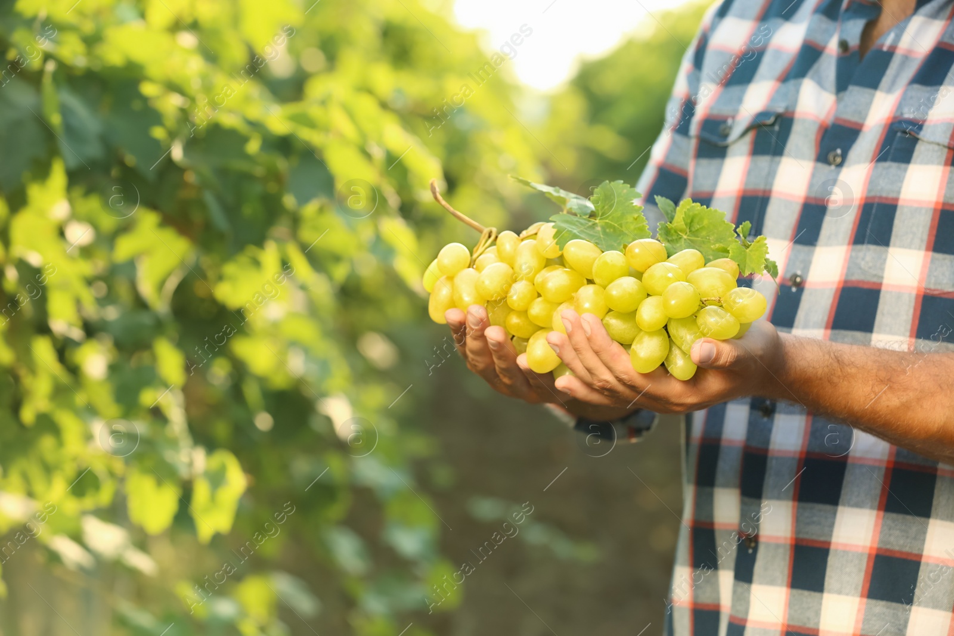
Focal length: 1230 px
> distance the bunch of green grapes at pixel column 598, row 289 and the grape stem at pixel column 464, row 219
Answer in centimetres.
Around 13.6 centimeters
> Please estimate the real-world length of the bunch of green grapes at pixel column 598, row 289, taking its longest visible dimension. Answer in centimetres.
Around 25.1 centimeters
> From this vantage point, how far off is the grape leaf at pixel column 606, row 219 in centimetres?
Around 91.9 centimeters
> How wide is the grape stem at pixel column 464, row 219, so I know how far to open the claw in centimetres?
Around 0.6 centimeters
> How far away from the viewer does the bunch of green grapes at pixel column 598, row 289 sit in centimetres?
Around 90.3 centimeters
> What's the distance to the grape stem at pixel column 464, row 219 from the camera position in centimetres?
Around 97.5 centimeters
